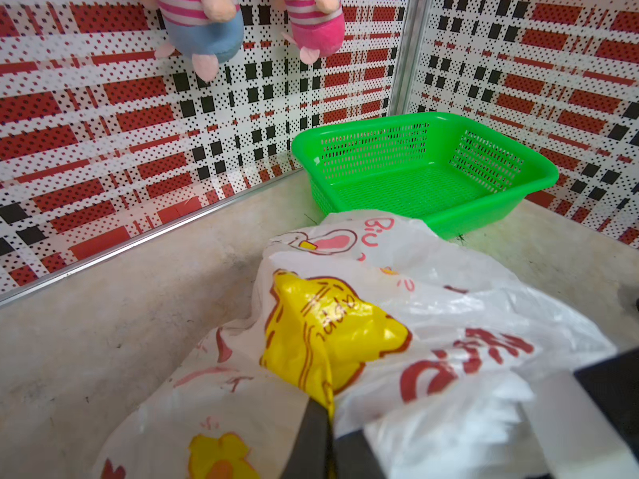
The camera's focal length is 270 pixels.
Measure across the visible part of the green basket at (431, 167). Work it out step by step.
Real span ≈ 34.3 cm
Opposite edges: (292, 144), (530, 192)
Apparent span = √((530 - 292)² + (192 - 144)²) = 243 px
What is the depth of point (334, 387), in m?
0.084
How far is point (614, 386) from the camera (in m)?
0.084
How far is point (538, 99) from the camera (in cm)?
51.5
